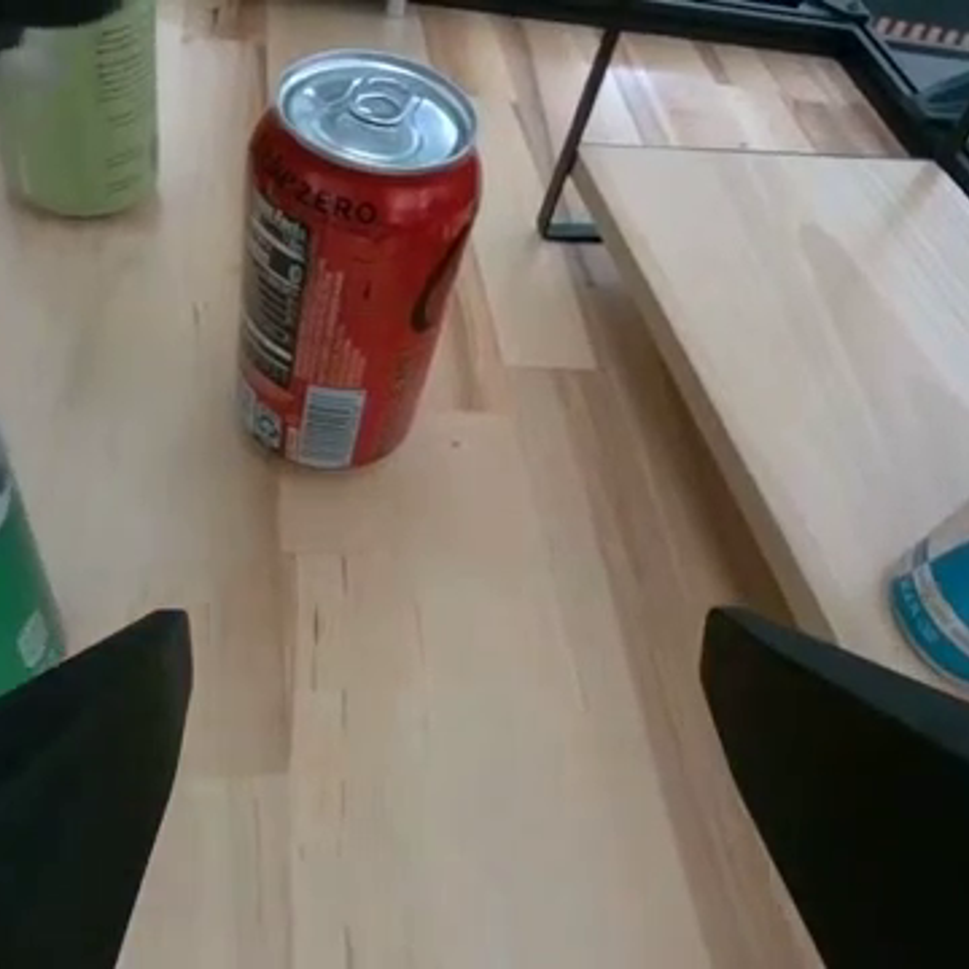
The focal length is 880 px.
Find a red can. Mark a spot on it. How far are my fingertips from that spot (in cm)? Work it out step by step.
Where the fingertips would meet: pixel (463, 640), depth: about 10.9 cm
Red can: pixel (348, 257), depth: about 22.8 cm
Ahead = object depth - fingertip depth = 22.8 - 10.9 = 11.9 cm
Right of the fingertips: about -1.8 cm
Down from the fingertips: about -7.9 cm
Total distance = sqrt(ahead^2 + right^2 + down^2) = sqrt(11.9^2 + (-1.8)^2 + (-7.9)^2) = 14.4 cm
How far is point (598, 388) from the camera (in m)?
0.356
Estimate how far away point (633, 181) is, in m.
0.367
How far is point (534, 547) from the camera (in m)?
0.304
